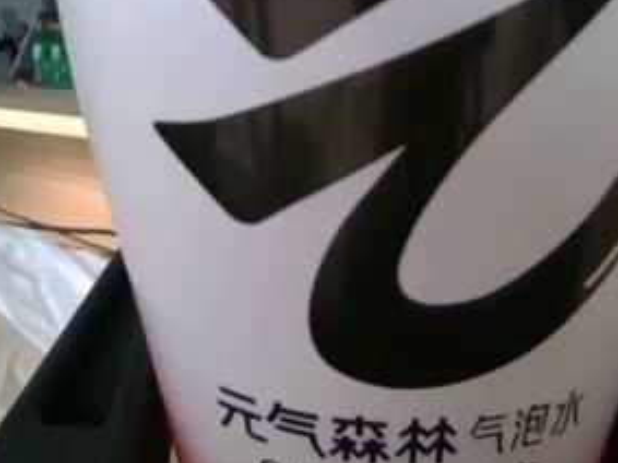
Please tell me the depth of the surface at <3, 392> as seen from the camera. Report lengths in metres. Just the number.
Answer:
0.498
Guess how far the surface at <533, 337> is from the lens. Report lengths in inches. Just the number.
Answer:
2.7
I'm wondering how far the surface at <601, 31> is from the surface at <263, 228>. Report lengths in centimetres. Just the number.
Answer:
3.1
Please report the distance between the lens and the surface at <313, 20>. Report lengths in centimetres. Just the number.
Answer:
5.2
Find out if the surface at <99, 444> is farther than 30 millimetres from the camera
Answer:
yep
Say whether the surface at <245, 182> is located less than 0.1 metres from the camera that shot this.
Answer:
yep
